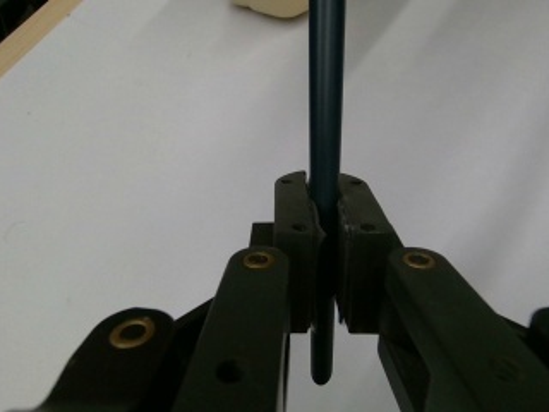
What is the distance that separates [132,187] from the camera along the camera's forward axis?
22.9 centimetres

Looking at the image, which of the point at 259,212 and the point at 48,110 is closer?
the point at 259,212

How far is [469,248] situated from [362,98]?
0.10 metres

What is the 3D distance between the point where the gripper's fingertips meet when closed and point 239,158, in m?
0.11

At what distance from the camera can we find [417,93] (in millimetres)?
196

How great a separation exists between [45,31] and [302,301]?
1.418ft

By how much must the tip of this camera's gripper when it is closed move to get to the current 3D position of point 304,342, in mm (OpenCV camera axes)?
(2, 63, 51)

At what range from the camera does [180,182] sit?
0.717ft

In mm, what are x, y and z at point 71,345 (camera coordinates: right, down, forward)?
(-103, 71, 193)

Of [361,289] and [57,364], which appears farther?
[57,364]

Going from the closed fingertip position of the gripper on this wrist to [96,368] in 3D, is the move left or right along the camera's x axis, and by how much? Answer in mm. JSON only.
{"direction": "left", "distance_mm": 35}

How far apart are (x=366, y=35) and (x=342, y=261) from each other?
0.19 metres

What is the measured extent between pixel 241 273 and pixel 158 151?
0.18 m

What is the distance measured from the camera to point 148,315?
0.06m

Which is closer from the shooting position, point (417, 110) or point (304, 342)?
point (304, 342)

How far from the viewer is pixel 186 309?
182mm

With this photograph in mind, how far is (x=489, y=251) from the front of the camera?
0.15m

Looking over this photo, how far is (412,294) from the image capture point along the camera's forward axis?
0.203 ft

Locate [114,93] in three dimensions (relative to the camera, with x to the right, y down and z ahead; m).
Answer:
(-0.116, -0.081, 0.275)

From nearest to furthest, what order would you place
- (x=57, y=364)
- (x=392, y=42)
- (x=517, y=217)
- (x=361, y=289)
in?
(x=361, y=289)
(x=517, y=217)
(x=57, y=364)
(x=392, y=42)

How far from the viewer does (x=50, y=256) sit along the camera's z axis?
0.736ft

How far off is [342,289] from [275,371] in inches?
1.49

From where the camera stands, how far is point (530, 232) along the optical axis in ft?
0.49

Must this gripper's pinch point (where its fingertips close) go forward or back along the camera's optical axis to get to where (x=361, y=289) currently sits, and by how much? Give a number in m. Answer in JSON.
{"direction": "back", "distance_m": 0.028}

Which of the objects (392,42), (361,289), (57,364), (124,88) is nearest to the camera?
(361,289)

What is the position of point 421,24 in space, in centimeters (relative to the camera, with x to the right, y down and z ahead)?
(8.8, -10.8, 21.7)

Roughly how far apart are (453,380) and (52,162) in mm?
282
